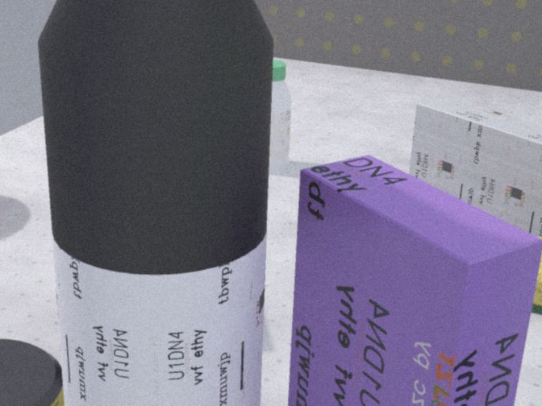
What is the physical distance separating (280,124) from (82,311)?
496 millimetres

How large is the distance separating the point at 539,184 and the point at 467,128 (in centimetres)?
7.8

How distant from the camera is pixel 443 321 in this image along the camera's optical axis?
29.1 cm

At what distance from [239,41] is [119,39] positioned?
41mm

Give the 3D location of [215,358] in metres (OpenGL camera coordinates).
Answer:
(-0.022, -0.061, -0.338)

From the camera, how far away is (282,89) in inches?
31.47

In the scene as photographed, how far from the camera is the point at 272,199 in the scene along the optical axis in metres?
0.769

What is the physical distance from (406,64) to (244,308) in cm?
88.1

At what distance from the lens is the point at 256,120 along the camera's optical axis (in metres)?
0.314

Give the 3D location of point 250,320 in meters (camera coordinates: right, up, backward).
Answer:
(-0.008, -0.048, -0.348)

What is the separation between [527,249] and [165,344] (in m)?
0.137

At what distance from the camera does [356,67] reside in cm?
119.7

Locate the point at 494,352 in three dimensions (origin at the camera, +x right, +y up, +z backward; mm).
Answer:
(78, -52, -301)

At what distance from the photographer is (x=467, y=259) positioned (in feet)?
0.910

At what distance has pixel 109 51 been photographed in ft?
0.933

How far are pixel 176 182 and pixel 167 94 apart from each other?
0.032 m

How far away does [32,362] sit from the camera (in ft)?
1.528

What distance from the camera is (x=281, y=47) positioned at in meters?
1.227
